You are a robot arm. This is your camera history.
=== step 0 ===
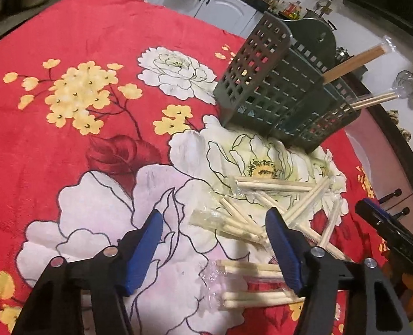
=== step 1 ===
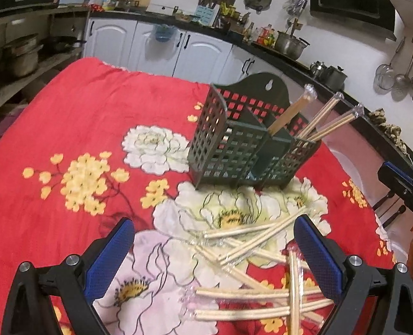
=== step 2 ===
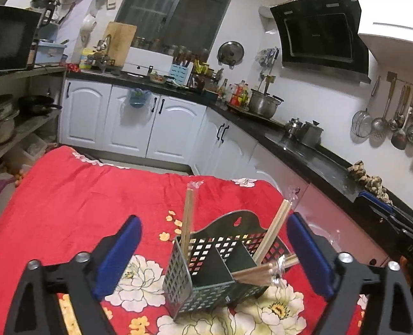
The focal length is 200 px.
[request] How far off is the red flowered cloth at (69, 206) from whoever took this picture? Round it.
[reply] roughly 33 centimeters
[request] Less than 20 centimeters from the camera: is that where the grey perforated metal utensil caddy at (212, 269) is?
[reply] no
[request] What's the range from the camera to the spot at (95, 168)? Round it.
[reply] roughly 48 centimeters
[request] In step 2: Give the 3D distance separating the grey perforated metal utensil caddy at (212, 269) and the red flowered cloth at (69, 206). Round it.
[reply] roughly 31 centimeters
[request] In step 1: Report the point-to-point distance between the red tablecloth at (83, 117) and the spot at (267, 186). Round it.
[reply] roughly 34 centimeters
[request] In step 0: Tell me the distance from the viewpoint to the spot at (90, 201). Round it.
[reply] roughly 10 centimeters
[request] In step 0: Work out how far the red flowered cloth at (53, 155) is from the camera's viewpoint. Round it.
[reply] roughly 10 centimeters
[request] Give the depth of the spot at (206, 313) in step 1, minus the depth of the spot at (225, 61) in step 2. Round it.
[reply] -183 centimeters
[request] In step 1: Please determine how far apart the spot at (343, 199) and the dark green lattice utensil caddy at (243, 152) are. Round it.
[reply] roughly 30 centimeters
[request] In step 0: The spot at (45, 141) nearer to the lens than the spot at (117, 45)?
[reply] yes
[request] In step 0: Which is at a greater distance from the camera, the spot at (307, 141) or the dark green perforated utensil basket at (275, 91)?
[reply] the spot at (307, 141)
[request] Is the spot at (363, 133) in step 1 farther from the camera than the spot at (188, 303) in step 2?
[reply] yes
